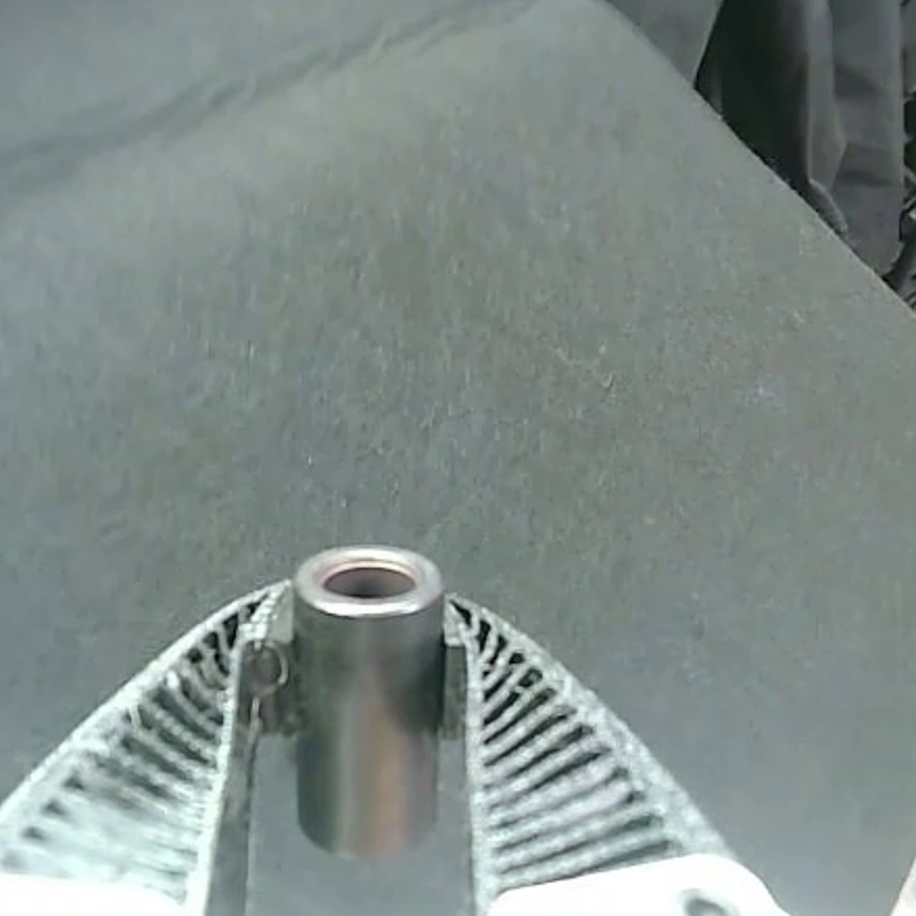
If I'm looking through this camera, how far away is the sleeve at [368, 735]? About 11.9 cm.
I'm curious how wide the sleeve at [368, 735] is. About 2.1 cm.
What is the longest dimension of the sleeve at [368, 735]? About 4.1 cm.
